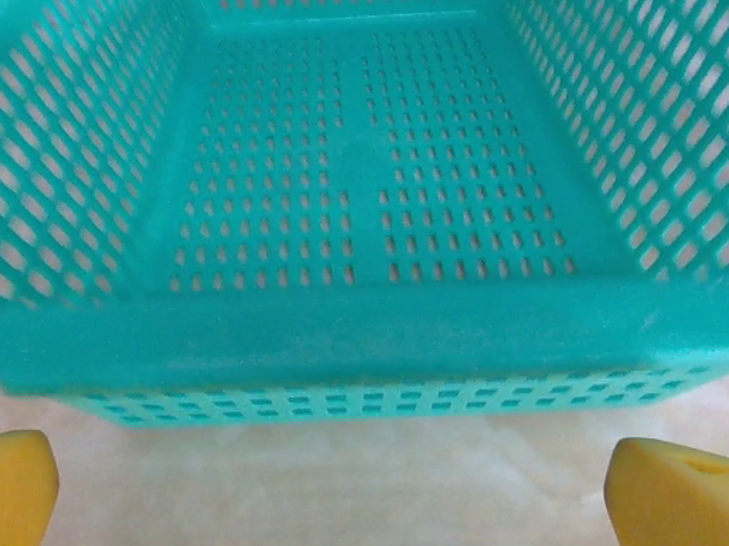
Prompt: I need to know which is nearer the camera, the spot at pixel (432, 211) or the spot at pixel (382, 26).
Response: the spot at pixel (432, 211)

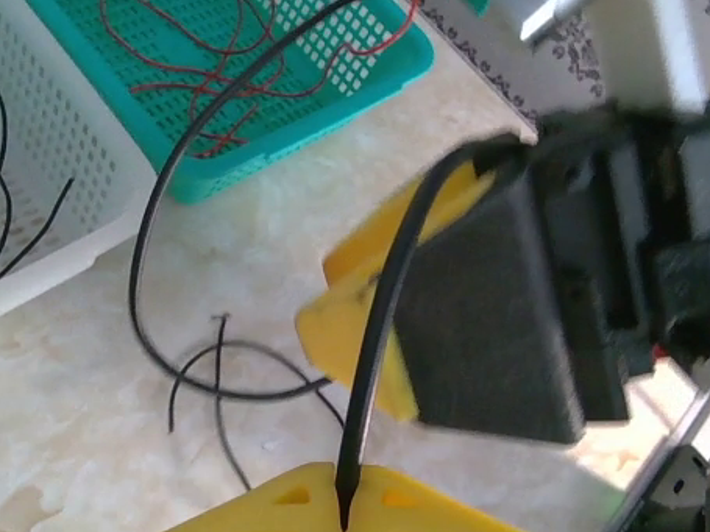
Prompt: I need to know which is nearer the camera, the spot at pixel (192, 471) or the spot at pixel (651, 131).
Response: the spot at pixel (651, 131)

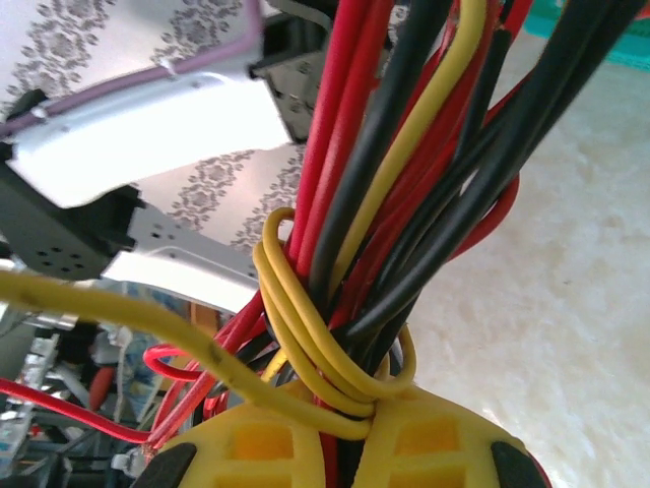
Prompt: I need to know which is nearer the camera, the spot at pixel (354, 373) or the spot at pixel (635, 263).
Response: the spot at pixel (354, 373)

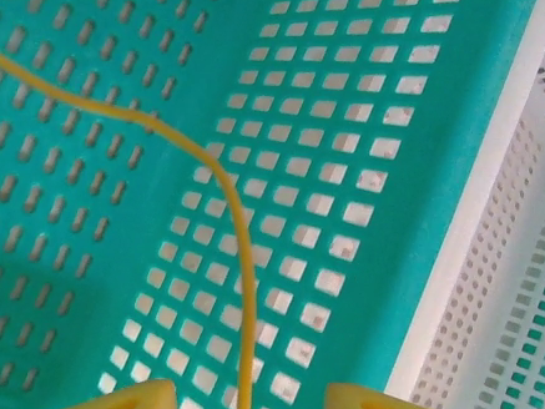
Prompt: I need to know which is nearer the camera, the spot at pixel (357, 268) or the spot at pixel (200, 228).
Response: the spot at pixel (357, 268)

